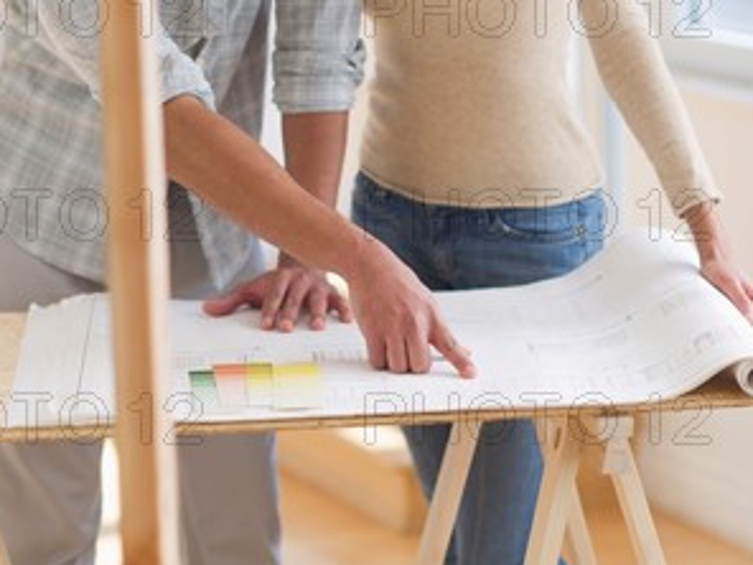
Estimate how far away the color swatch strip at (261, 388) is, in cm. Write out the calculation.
Edge pixels: (189, 386), (319, 384)
True span ≈ 14.0 cm
Apparent span = √((319 - 189)² + (386 - 384)²) = 130 px
Focal length ≈ 4200 px
Depth = focal length · true span / apparent span = 4200 · 14.0 / 130 = 452.3 cm
